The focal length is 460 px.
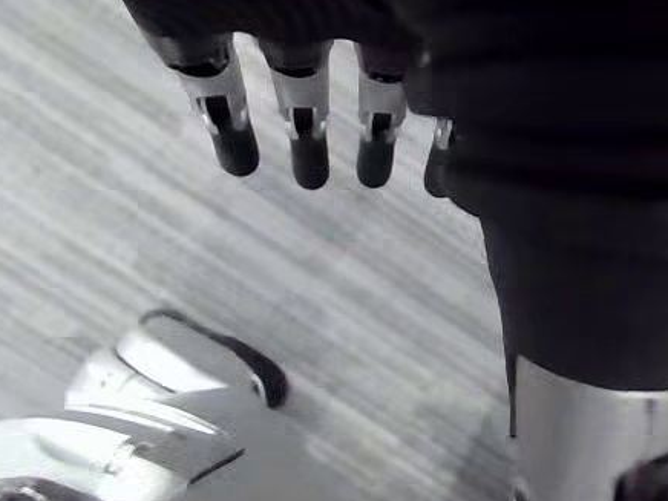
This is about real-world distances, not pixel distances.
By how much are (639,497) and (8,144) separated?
71.1 centimetres

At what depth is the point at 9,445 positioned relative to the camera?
0.675 ft

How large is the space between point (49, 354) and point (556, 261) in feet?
2.038

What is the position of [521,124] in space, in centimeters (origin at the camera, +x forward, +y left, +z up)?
(6.7, -2.7, 1.8)

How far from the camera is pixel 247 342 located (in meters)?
0.602

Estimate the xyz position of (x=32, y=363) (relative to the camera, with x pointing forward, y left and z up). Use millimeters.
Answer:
(551, 347, -132)

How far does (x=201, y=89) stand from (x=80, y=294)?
51.8 centimetres

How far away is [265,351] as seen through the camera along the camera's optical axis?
604 mm

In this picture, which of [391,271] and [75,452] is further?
[391,271]

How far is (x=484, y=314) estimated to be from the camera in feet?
2.223

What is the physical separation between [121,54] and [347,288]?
1.425 ft

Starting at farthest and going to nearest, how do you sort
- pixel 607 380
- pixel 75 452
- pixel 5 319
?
1. pixel 5 319
2. pixel 75 452
3. pixel 607 380

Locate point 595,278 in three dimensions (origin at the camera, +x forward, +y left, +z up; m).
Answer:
(0.064, -0.036, -0.004)

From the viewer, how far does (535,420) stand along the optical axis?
0.085 meters

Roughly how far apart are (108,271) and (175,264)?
0.257ft

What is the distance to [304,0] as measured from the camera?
0.293 feet

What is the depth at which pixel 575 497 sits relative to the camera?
3.31 inches

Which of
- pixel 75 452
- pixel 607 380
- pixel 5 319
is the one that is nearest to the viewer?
pixel 607 380

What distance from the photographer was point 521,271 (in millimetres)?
72

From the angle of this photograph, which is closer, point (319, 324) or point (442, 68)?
point (442, 68)

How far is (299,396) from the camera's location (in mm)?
599

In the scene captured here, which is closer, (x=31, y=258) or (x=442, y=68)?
(x=442, y=68)
